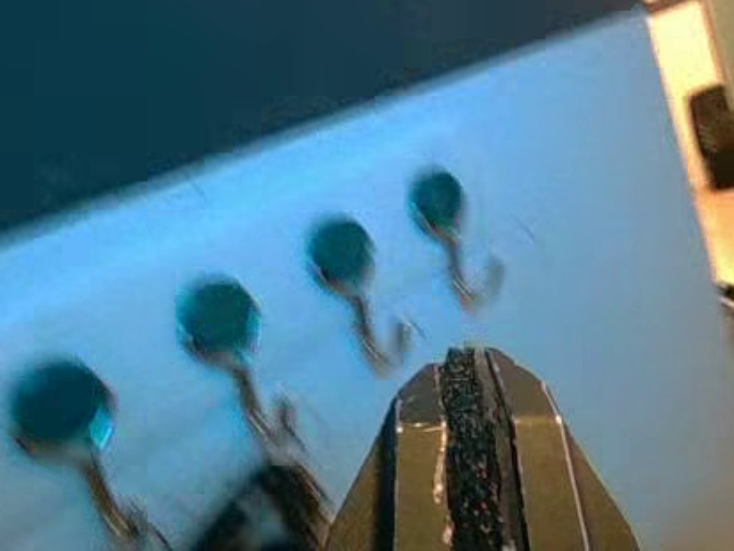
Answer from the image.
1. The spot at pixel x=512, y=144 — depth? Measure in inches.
8.9
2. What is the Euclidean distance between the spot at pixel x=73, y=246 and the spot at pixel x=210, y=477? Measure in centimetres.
5.6
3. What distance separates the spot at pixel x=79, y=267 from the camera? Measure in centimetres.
14.5
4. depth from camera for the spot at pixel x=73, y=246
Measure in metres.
0.146
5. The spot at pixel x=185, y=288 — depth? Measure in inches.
6.2
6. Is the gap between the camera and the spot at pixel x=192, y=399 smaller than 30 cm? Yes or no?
Yes.
